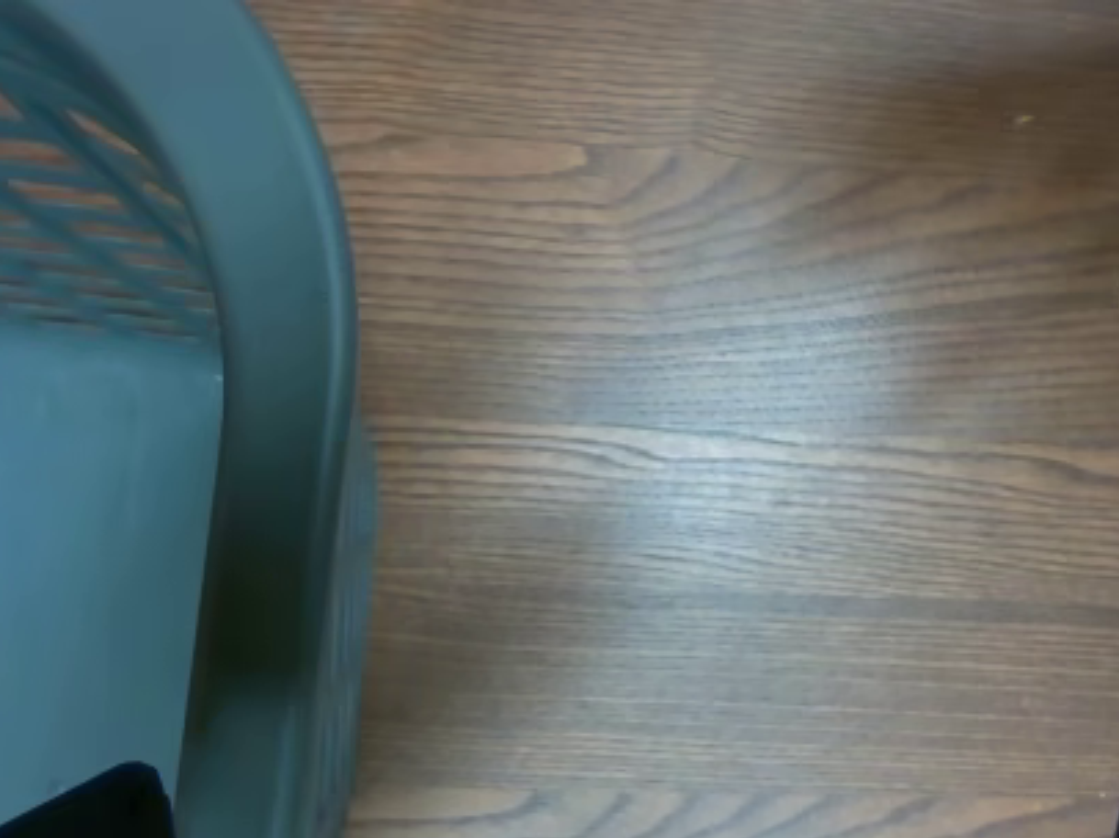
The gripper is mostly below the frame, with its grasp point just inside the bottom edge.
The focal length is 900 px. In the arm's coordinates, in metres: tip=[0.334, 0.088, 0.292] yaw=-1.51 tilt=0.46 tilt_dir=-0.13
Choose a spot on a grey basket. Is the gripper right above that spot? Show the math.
Grey basket: at (59, 458)
Spot straight below the gripper: (560, 574)
Offset right in the picture ≈ -0.203 m
Offset up in the picture ≈ 0.047 m
Picture right, in the arm's axes = (cos(yaw), sin(yaw)) = (cos(-1.51), sin(-1.51)) = (0.061, -0.998)
Picture up, in the arm's axes = (-sin(yaw), cos(yaw)) = (0.998, 0.061)
Move = offset right × picture right + offset up × picture up = -0.203 × (0.061, -0.998) + 0.047 × (0.998, 0.061) = (0.035, 0.205) m
Goal = tip + move = (0.334, 0.088) + (0.035, 0.205) = (0.369, 0.293) m
Length of the move = √(0.035² + 0.205²) = 0.208 m
Lined up (within 0.02 m)? 0.208 ≥ 0.02, so no
